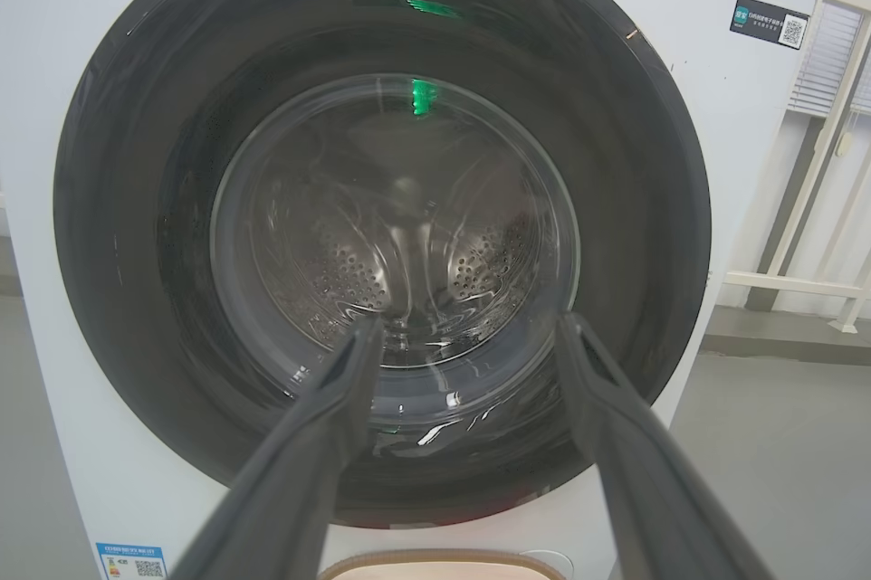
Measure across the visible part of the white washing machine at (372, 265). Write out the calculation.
Actual size ≈ 58.1 cm
Endpoints: (18, 265), (725, 265)
Size in the image = 725 - 18 = 707 px
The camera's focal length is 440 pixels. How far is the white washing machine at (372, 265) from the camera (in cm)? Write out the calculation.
Depth = focal length × actual size / size in the image = 440 × 58.1 / 707 = 36.2 cm
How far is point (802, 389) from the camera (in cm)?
119.8
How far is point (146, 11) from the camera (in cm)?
25.0
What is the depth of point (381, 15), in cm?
27.6
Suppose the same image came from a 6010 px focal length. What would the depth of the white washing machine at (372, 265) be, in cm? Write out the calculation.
Depth = focal length × actual size / size in the image = 6010 × 58.1 / 707 = 493.9 cm
